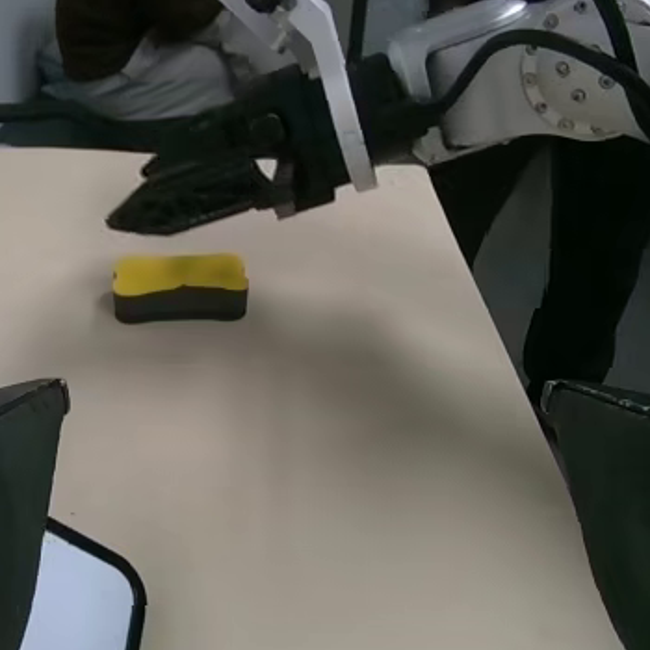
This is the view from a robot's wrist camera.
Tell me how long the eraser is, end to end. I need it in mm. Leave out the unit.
75
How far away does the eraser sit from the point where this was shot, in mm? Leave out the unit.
411
